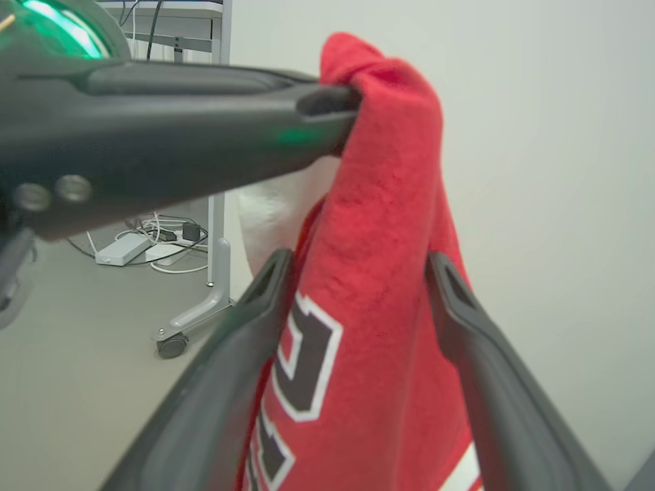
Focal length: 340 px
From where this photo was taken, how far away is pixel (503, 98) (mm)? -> Depth: 448 millimeters.
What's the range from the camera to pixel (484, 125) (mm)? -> About 471 millimeters from the camera.
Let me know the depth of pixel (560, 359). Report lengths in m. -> Pixel (560, 359) sits about 0.501 meters away.
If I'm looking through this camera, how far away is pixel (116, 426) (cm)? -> I'd estimate 64.9 centimeters.
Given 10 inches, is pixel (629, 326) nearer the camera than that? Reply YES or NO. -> NO
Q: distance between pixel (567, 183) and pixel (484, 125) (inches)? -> 5.6 inches
